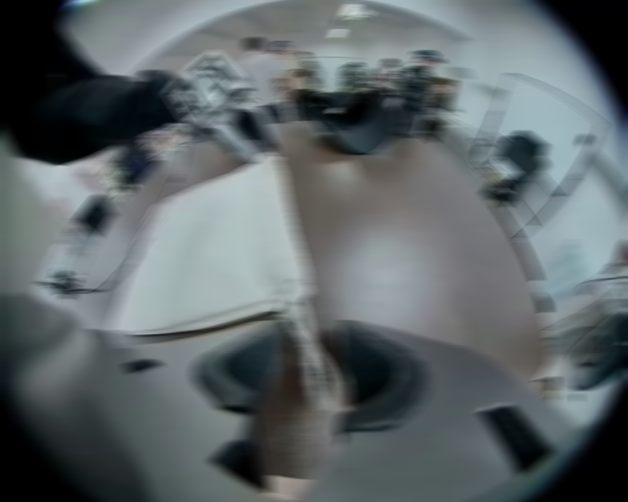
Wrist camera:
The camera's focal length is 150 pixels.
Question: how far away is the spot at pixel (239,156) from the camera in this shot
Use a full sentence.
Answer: In this image, the depth of the spot at pixel (239,156) is roughly 21.8 cm.

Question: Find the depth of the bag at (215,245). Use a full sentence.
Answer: The bag at (215,245) has a depth from the camera of 14.9 cm.

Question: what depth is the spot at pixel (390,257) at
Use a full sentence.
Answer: The distance from the camera to the spot at pixel (390,257) comes out to 14.9 cm.

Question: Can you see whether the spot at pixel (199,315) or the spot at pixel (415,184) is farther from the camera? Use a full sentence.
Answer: In this photo, of the spot at pixel (199,315) and the spot at pixel (415,184), the more distant one is the spot at pixel (415,184).

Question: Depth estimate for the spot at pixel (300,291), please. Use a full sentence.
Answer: The spot at pixel (300,291) is at a depth of 12.5 cm.

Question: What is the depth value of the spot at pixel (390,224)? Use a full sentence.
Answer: In camera coordinates, the spot at pixel (390,224) has a depth of 17.3 cm.

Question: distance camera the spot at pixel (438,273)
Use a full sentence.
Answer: The estimated depth of the spot at pixel (438,273) from the camera is 13.3 cm.

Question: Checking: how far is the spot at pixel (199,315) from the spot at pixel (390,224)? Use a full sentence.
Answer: The distance of the spot at pixel (199,315) from the spot at pixel (390,224) is about 23.4 cm.

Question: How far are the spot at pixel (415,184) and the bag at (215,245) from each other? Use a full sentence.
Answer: The spot at pixel (415,184) and the bag at (215,245) sit about 32.2 cm from each other.

